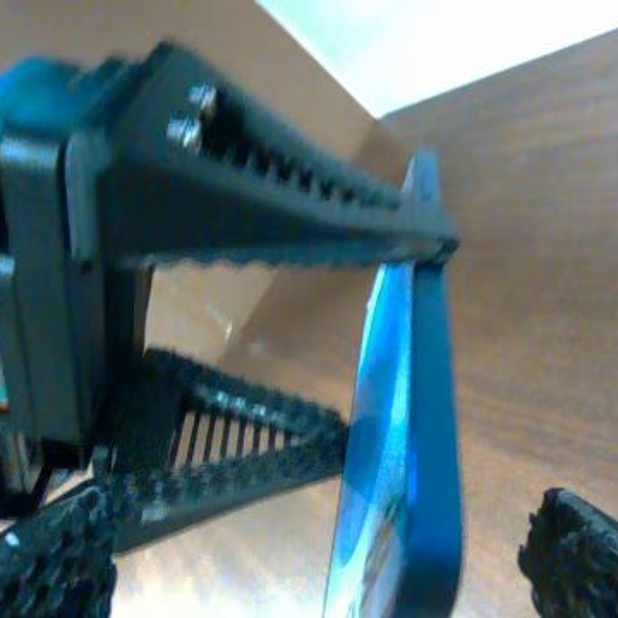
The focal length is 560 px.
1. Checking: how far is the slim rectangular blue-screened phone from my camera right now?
7 cm
